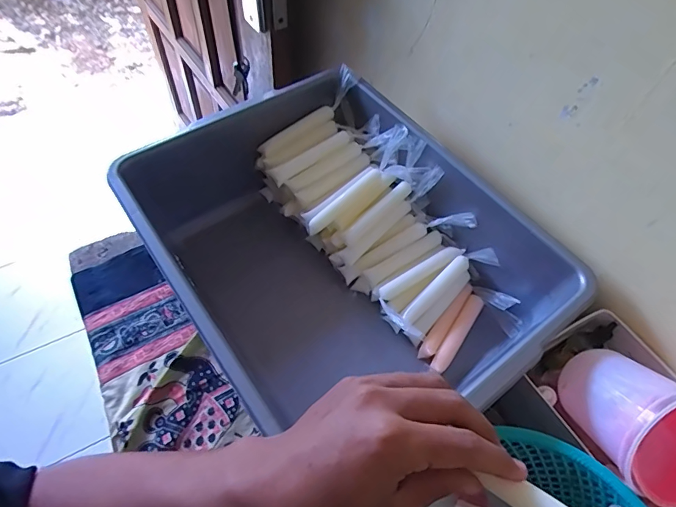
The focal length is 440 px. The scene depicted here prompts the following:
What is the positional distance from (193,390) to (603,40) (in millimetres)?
598

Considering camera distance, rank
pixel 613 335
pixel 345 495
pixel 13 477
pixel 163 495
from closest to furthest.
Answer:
1. pixel 345 495
2. pixel 163 495
3. pixel 13 477
4. pixel 613 335

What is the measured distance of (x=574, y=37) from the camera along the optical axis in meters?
0.504

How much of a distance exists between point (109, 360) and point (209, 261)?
0.522 ft

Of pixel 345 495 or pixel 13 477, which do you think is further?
pixel 13 477

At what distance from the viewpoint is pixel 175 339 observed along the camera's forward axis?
0.461m

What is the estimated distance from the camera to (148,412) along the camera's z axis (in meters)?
0.418

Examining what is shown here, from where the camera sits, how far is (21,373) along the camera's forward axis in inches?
43.83

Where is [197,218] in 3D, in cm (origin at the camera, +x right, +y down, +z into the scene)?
(-17.0, -4.2, 53.4)

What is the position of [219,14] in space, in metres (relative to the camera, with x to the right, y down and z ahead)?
(-0.217, -0.439, 0.809)

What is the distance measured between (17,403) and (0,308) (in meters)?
0.275

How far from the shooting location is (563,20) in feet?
1.613

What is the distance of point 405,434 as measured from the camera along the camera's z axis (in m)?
0.223

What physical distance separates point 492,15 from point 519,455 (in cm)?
43.4

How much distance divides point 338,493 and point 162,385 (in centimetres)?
27.1

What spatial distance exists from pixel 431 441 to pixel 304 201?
0.320 meters

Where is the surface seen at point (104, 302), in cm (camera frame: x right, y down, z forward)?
(-25.4, 5.3, 48.2)

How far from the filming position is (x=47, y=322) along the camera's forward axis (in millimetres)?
1248

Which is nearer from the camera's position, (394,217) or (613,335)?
(613,335)

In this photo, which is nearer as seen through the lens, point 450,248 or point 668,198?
point 668,198

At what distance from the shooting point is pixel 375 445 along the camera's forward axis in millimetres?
222

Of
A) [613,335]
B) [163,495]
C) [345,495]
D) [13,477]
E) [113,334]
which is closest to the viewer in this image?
[345,495]

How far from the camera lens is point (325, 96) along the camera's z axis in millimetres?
543
